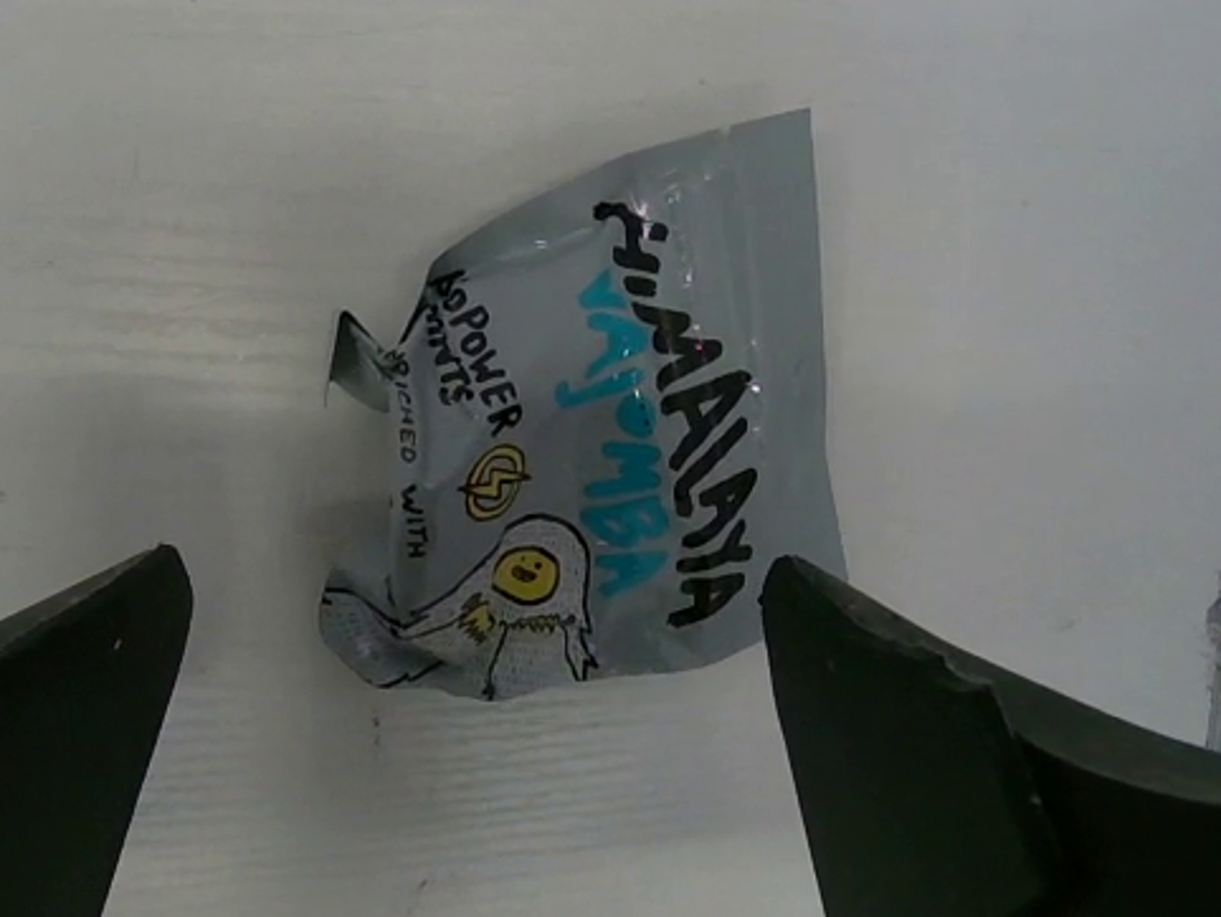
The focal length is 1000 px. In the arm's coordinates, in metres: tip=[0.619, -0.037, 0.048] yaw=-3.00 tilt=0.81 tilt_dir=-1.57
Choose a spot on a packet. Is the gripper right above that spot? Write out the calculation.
Packet: pixel (601, 378)
Where the gripper would land: (469, 571)
Error right in the picture: about 0.020 m
Error up in the picture: about 0.031 m
Picture right, in the arm's axes = (cos(yaw), sin(yaw)) = (cos(-3.00), sin(-3.00)) = (-0.990, -0.141)
Picture up, in the arm's axes = (-sin(yaw), cos(yaw)) = (0.141, -0.990)
Move = error right * picture right + error up * picture up = 0.020 * (-0.990, -0.141) + 0.031 * (0.141, -0.990) = (-0.015, -0.034) m
Target = tip + move = (0.619, -0.037) + (-0.015, -0.034) = (0.604, -0.071) m
Distance to move = sqrt((-0.015)^2 + (-0.034)^2) = 0.037 m
Lined up (within 0.02 m)? 0.037 >= 0.02, so no
